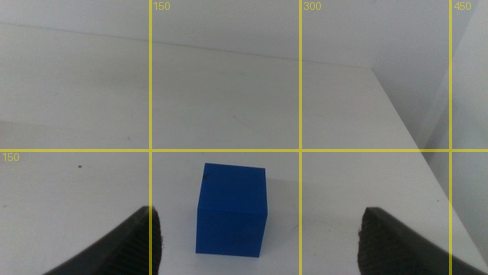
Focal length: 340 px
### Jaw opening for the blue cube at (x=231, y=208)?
4.8 cm

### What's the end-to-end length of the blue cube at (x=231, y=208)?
6.9 cm

